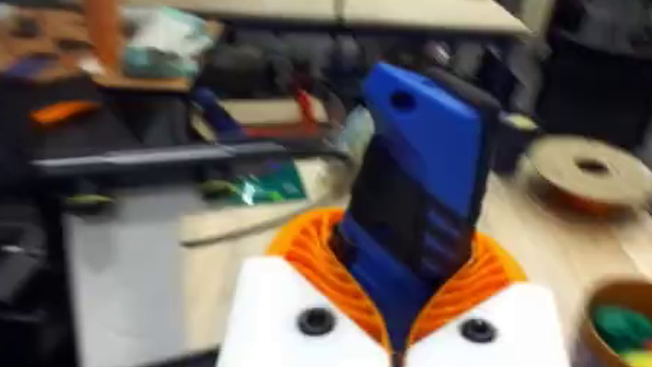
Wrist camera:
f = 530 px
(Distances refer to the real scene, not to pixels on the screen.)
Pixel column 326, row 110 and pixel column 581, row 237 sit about 716 mm from each other.
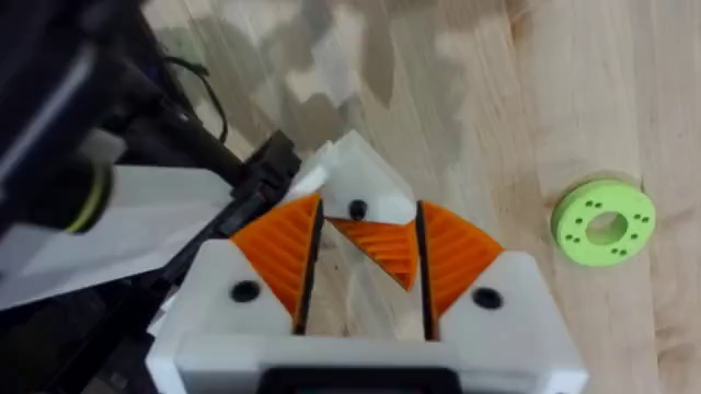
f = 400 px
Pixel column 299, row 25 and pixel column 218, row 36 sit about 72 mm from each other.
